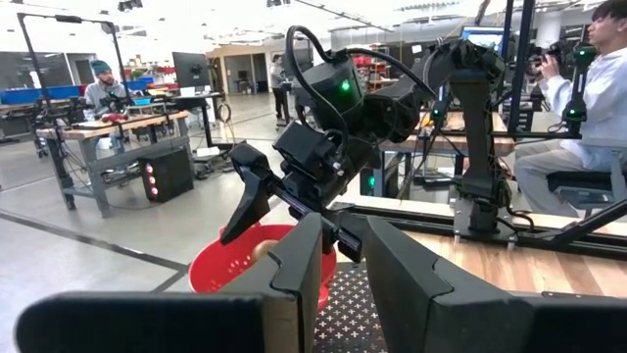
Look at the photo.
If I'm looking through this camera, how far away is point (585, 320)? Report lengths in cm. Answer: ~3.5 cm
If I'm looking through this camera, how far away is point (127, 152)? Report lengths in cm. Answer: ~341.7 cm
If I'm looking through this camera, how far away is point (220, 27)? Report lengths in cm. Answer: ~563.6 cm
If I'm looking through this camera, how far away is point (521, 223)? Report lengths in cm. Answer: ~74.9 cm
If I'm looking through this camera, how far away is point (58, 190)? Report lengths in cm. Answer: ~396.7 cm
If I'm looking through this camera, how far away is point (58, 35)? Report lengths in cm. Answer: ~437.9 cm
